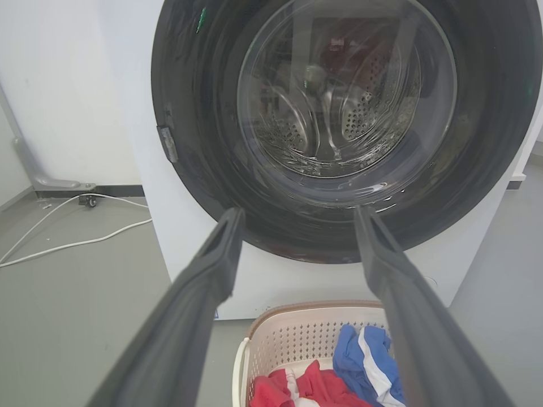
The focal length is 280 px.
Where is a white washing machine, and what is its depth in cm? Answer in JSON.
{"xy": [313, 108], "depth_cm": 42.6}
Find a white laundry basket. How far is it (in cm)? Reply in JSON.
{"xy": [293, 335], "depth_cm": 51.8}
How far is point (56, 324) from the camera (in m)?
0.613
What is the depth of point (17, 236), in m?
0.855
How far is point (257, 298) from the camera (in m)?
0.570
